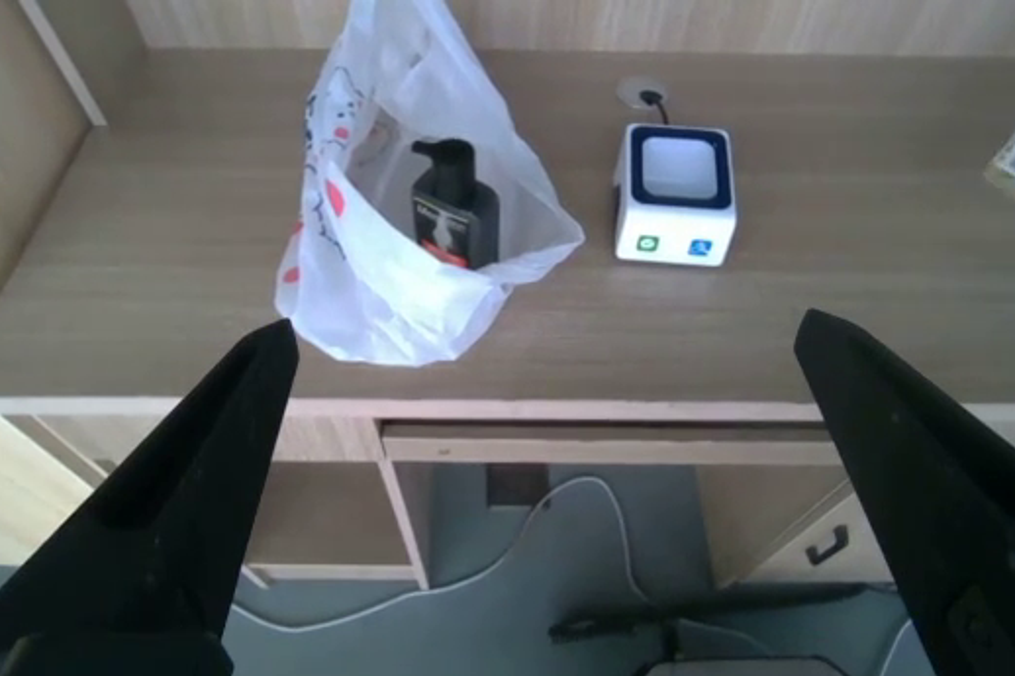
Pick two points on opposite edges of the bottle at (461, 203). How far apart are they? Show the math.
Real size ≈ 6.5 cm
Edges: (414, 203), (498, 203)
Size in pixels = 498 - 414 = 84 px
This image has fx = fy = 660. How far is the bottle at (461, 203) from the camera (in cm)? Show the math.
Depth = focal length * real size / size in pixels = 660 * 6.5 / 84 = 51.1 cm
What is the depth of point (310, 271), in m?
0.507
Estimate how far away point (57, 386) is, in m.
0.515
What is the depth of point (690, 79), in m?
0.751
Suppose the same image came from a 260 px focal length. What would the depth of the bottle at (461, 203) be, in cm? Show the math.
Depth = focal length * real size / size in pixels = 260 * 6.5 / 84 = 20.1 cm
